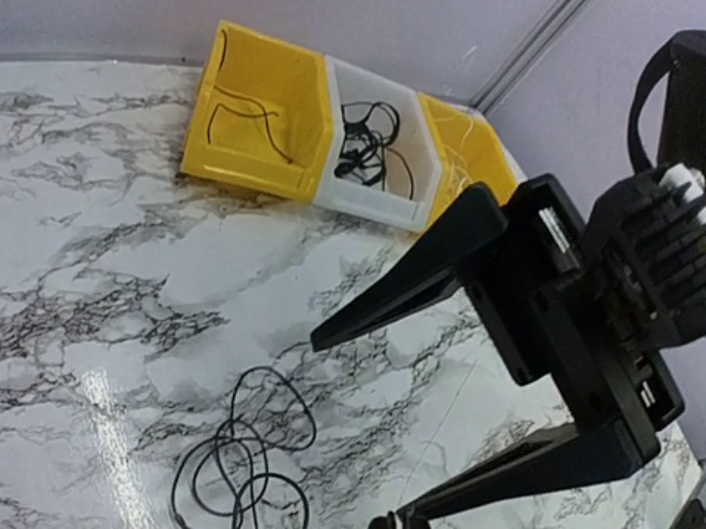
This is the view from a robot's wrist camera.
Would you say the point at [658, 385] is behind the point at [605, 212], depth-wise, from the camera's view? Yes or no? Yes
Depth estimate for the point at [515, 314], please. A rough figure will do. 0.19 m
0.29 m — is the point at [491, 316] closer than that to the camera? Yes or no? Yes
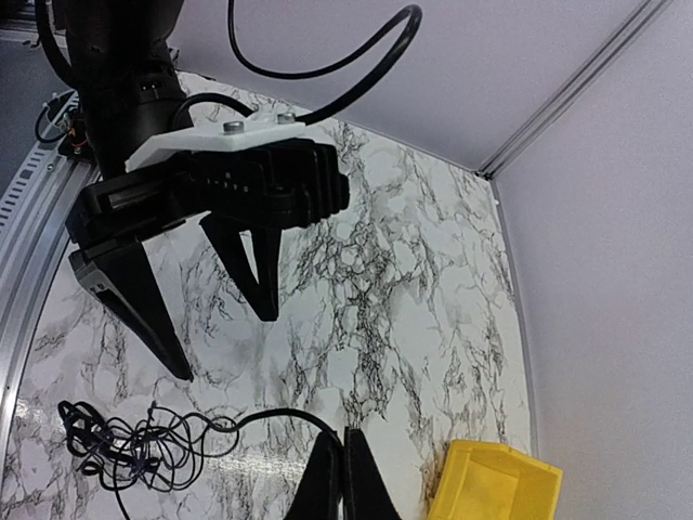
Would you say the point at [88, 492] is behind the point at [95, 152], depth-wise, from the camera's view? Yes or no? Yes
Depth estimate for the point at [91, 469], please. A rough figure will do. 0.28 m
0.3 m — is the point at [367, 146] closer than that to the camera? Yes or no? No
